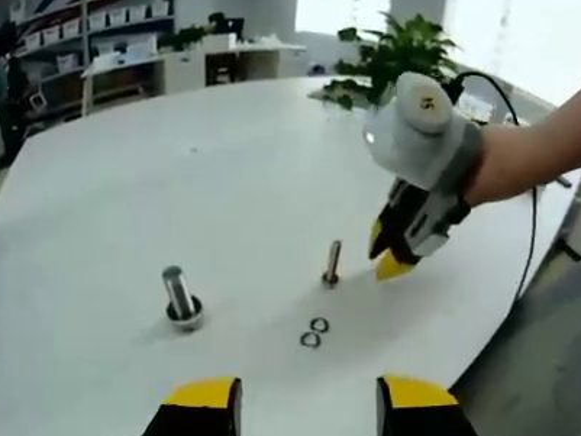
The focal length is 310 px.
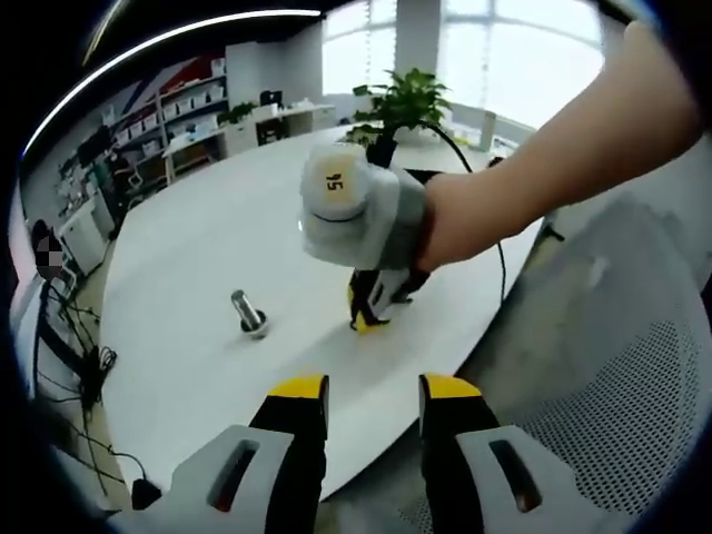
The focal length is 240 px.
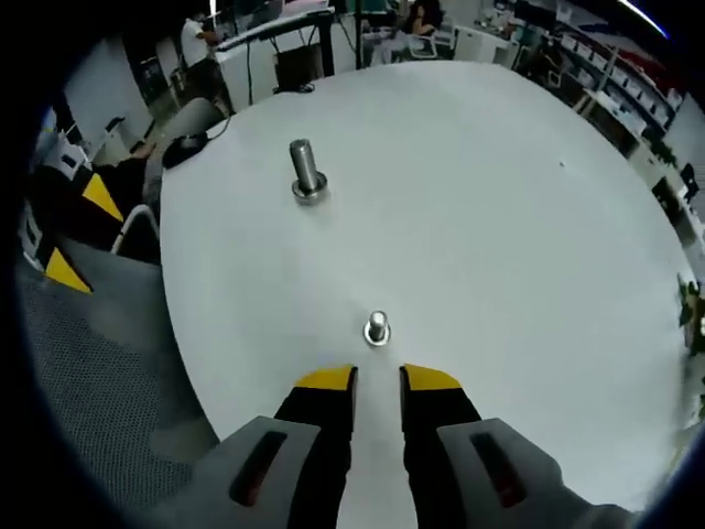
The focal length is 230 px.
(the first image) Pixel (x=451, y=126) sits eighteen centimetres from the camera.
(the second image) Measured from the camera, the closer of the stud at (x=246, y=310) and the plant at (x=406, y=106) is the stud.
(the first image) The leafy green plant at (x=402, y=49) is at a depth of eighty-two centimetres.
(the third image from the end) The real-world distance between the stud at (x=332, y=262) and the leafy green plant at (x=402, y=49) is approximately eighty-three centimetres.
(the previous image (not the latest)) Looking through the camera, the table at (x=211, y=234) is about forty-three centimetres away.
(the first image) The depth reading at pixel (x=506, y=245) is forty-one centimetres.
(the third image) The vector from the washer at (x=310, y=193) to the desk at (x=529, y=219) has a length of twenty-five centimetres.
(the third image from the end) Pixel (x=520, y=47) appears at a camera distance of one hundred sixty-two centimetres.
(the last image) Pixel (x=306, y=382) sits eight centimetres from the camera.
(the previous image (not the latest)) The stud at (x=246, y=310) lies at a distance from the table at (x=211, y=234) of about thirty-one centimetres.
